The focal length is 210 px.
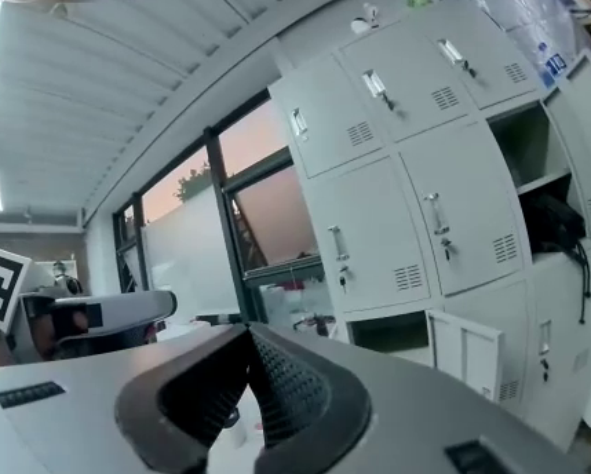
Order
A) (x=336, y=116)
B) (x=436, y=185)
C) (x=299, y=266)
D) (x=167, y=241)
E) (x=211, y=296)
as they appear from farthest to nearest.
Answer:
(x=167, y=241), (x=211, y=296), (x=299, y=266), (x=336, y=116), (x=436, y=185)

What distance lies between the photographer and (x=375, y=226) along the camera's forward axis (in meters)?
0.617

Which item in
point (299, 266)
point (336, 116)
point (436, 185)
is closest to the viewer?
point (436, 185)

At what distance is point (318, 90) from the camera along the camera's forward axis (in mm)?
655

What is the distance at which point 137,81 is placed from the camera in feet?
3.819

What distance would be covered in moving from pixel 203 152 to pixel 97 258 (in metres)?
2.654

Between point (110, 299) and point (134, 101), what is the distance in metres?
2.225

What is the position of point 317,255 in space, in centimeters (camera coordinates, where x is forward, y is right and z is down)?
(145.3, 15.2, 12.7)

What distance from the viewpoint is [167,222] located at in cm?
213.2

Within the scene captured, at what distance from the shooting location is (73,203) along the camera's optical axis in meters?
2.293

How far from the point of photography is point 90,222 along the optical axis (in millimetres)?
2591

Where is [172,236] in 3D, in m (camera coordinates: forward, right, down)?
(2.081, -1.368, 0.010)

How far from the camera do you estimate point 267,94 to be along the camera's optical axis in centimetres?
156.3

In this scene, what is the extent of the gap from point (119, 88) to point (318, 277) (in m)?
2.314

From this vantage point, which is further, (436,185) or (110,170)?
(110,170)

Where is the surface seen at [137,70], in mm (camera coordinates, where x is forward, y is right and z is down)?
(1068, -1222, -1360)

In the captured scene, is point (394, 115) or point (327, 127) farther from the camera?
point (327, 127)

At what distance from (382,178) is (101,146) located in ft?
9.137

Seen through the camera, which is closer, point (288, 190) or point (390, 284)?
point (390, 284)

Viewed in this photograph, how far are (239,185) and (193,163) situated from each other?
2.502ft

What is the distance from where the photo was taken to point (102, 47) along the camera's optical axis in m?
0.725

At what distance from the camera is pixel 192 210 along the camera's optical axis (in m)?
1.944

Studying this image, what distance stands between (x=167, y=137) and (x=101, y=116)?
733 mm
